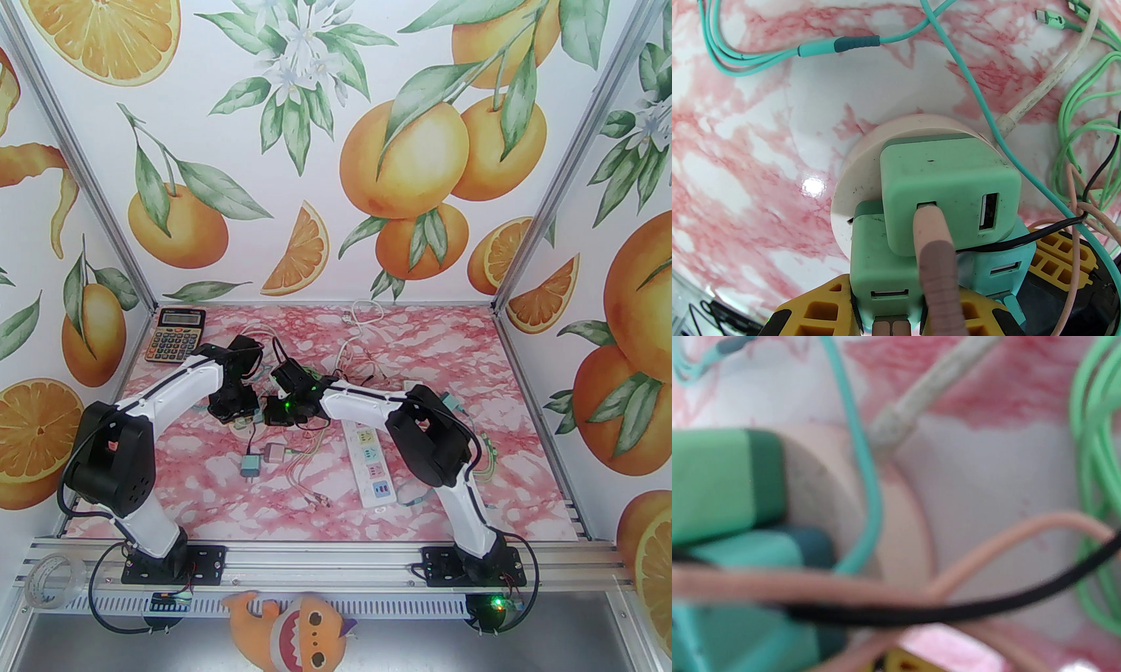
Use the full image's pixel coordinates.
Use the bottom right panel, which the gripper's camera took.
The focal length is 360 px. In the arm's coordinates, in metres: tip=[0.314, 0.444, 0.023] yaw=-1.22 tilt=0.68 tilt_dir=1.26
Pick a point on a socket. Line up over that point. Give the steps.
Socket: pixel (817, 473)
Where the gripper would land: (933, 630)
Gap right in the image ~ -0.017 m
Gap up in the image ~ 0.054 m
Image right, in the arm's axes = (cos(yaw), sin(yaw)) = (cos(-1.22), sin(-1.22)) = (0.344, -0.939)
Image up, in the arm's axes = (-sin(yaw), cos(yaw)) = (0.939, 0.344)
Move = gap right * image right + gap up * image up = -0.017 * (0.344, -0.939) + 0.054 * (0.939, 0.344) = (0.045, 0.035) m
New position = tip + move = (0.314, 0.444) + (0.045, 0.035) = (0.359, 0.479) m
Distance to move = sqrt(0.045**2 + 0.035**2) = 0.057 m
Lined up already (within 0.02 m)? 0.057 >= 0.02, so no
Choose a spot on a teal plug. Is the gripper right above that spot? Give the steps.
Teal plug: pixel (738, 616)
Where the gripper would land: (933, 630)
Gap right in the image ~ -0.013 m
Gap up in the image ~ 0.026 m
Image right, in the arm's axes = (cos(yaw), sin(yaw)) = (cos(-1.22), sin(-1.22)) = (0.344, -0.939)
Image up, in the arm's axes = (-sin(yaw), cos(yaw)) = (0.939, 0.344)
Move = gap right * image right + gap up * image up = -0.013 * (0.344, -0.939) + 0.026 * (0.939, 0.344) = (0.020, 0.021) m
New position = tip + move = (0.314, 0.444) + (0.020, 0.021) = (0.334, 0.465) m
Distance to move = sqrt(0.020**2 + 0.021**2) = 0.029 m
Lined up (within 0.02 m)? 0.029 >= 0.02, so no
